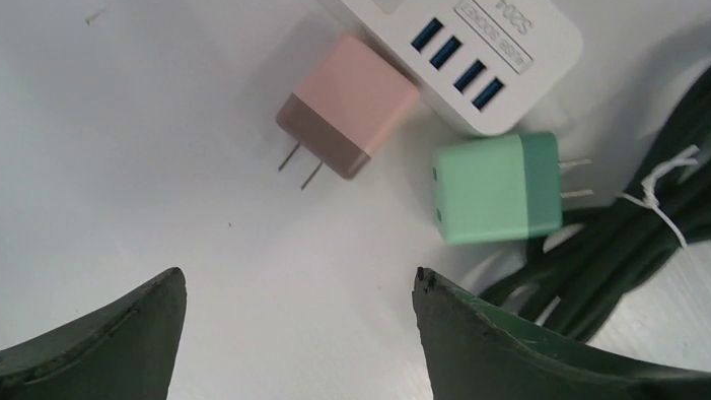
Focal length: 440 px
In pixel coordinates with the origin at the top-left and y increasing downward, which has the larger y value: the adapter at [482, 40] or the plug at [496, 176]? The plug.
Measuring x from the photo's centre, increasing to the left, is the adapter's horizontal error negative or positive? Negative.
